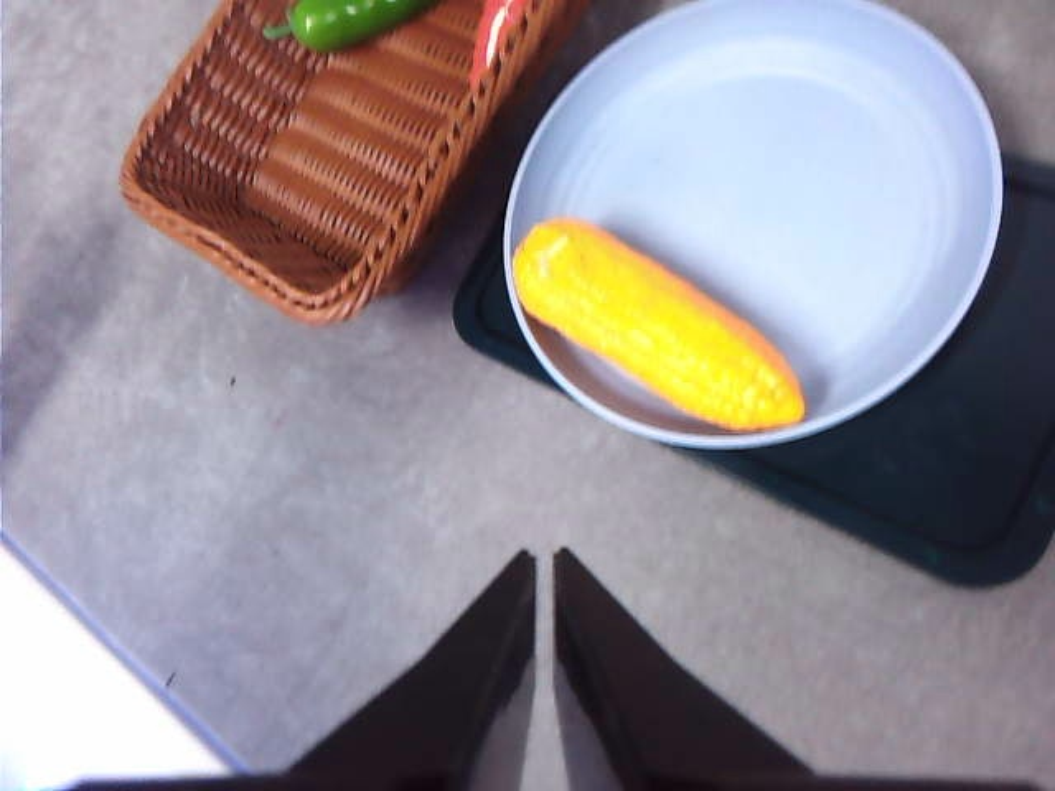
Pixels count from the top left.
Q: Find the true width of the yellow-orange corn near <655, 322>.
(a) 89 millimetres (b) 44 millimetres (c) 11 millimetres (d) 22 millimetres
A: (b) 44 millimetres
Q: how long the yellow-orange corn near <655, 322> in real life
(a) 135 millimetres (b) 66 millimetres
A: (a) 135 millimetres
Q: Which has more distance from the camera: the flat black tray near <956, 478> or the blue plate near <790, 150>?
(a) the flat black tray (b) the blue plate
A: (b) the blue plate
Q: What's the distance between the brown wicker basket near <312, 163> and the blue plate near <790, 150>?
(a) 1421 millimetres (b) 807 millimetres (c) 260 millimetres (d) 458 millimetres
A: (c) 260 millimetres
